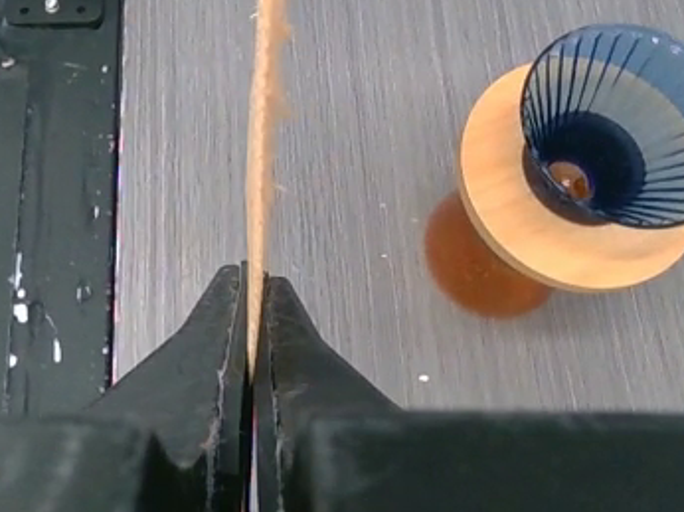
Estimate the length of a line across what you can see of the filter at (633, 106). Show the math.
Physical size: about 8.9 cm
Edges: (633, 26), (633, 226)
Size in the image = 226 - 26 = 200 px
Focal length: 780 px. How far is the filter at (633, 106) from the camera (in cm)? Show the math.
Distance = focal length * physical size / size in the image = 780 * 8.9 / 200 = 34.7 cm
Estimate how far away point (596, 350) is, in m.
0.484
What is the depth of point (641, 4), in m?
0.573
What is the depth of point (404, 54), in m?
0.554
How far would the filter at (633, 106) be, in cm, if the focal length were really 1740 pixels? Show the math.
Distance = focal length * physical size / size in the image = 1740 * 8.9 / 200 = 77.4 cm
